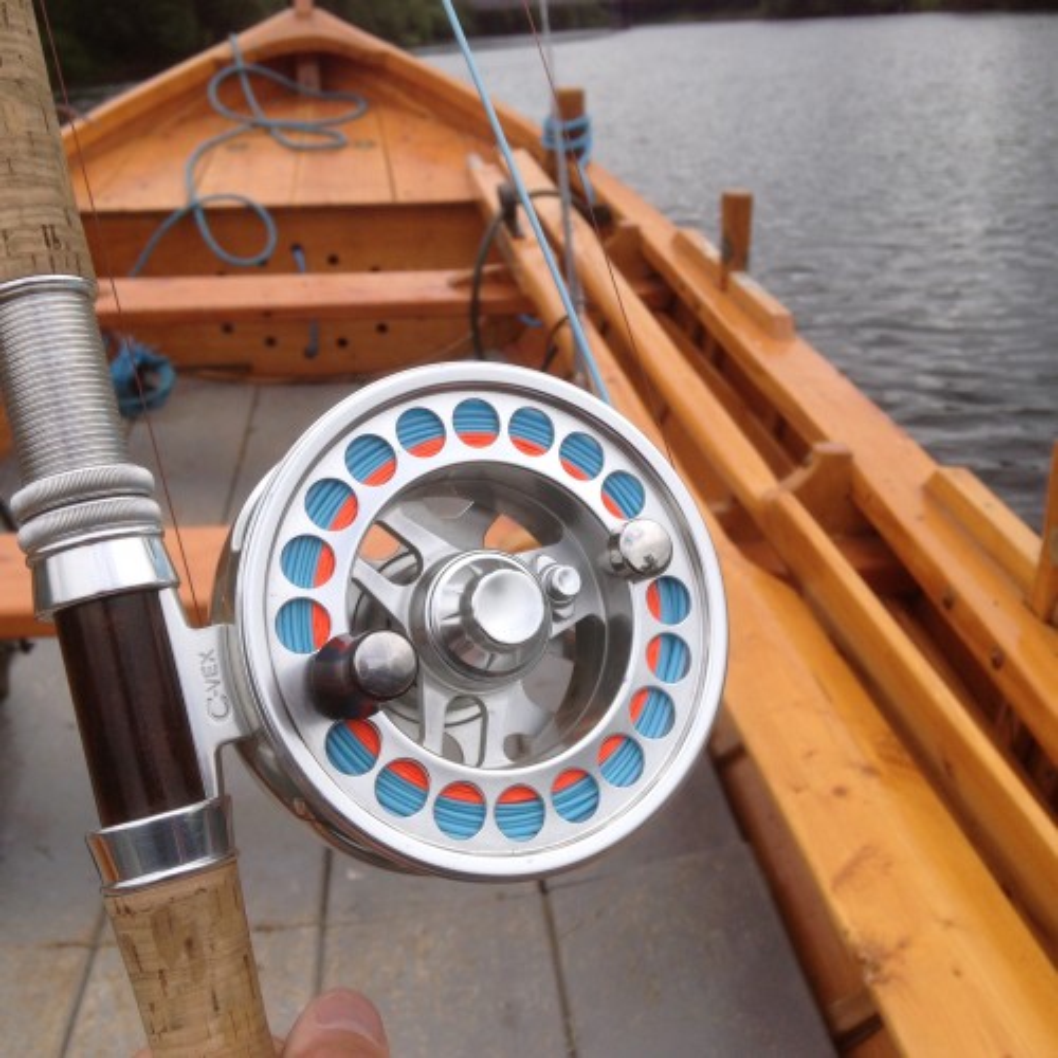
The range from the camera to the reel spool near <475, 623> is 38 centimeters.
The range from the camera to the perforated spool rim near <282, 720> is 38 centimeters.
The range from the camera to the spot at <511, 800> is 40 centimeters.
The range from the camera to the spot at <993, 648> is 57 centimeters.
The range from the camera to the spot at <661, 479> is 42 centimeters.
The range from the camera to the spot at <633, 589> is 41 centimeters.
